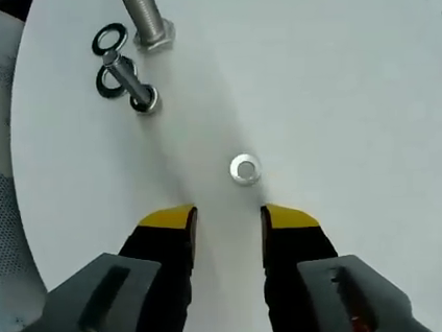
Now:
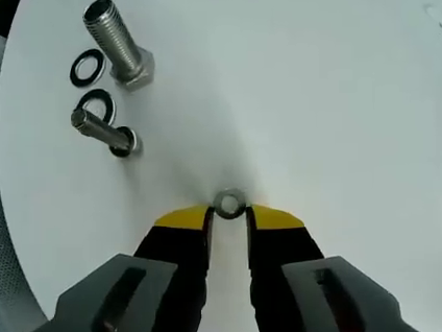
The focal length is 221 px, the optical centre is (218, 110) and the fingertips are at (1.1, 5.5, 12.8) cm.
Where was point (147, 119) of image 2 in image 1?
[166, 80]
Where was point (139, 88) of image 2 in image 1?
[159, 53]
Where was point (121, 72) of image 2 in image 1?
[144, 38]
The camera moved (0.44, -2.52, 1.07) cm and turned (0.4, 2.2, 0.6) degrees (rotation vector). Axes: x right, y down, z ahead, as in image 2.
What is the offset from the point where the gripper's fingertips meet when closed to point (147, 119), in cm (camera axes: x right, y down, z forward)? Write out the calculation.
Same point in image 1: (166, 80)
Lens distortion: small
Corrected for the turn = (166, 80) rotated by (-0.4, -2.2, -0.6) degrees = (157, 82)
Disparity in y = 82 - 119 = -37 px
Pixels from centre = 82 - 110 = -28 px
Depth = (focal length * move down - pixels from centre * move ahead) / disparity = (221 * (-2.52) - (-28) * 1.07) / (-37) = (-556.92 - (-29.96)) / (-37) = -526.96 / (-37) = 14.2 cm
Right of the camera ~ -4.8 cm
Down from the camera ~ 0.6 cm
From the fingertips = (right, down, depth) - fingertips = (-4.8, 0.6, 14.2) - (1.1, 5.5, 12.8) = (-5.9, -4.9, 1.4) cm
If I closed now, would that point be between the fingertips? no
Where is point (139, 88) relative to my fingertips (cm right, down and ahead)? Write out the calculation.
Same point in image 1: (159, 53)
Lens distortion: small
Corrected for the turn = (159, 53) rotated by (-0.4, -2.2, -0.6) degrees = (149, 55)
Disparity in y = 55 - 88 = -33 px
Pixels from centre = 55 - 110 = -55 px
Depth = (focal length * move down - pixels from centre * move ahead) / disparity = (221 * (-2.52) - (-55) * 1.07) / (-33) = (-556.92 - (-58.85)) / (-33) = -498.07 / (-33) = 15.1 cm
Right of the camera ~ -5.7 cm
Down from the camera ~ -1.6 cm
From the fingertips = (right, down, depth) - fingertips = (-5.7, -1.6, 15.1) - (1.1, 5.5, 12.8) = (-6.8, -7.1, 2.3) cm
If I closed now, would that point be between the fingertips? no
